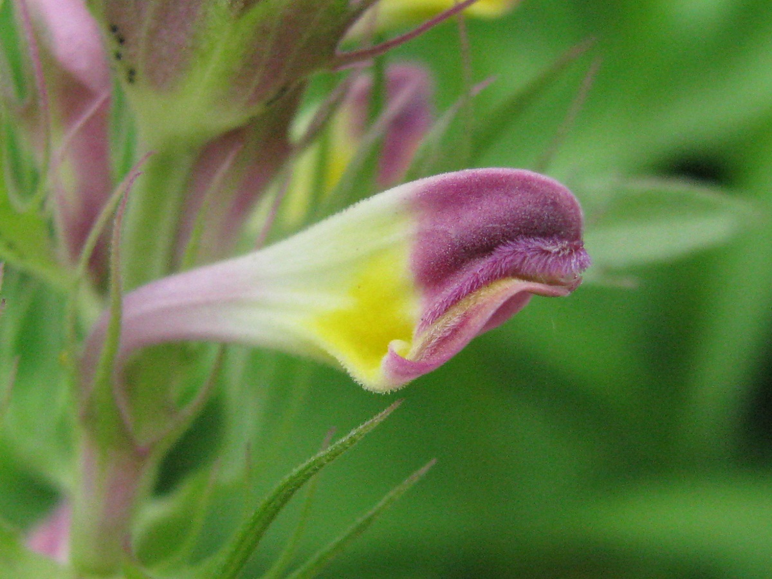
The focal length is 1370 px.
How much does the flower tube seen at (381,277) measure along its longest side? Give it in cm. A rough figure will do. Digits only.

2

Depth estimate for the flower tube seen at (381,277), please. Give it in cm. A rough figure will do. Digits only.

6

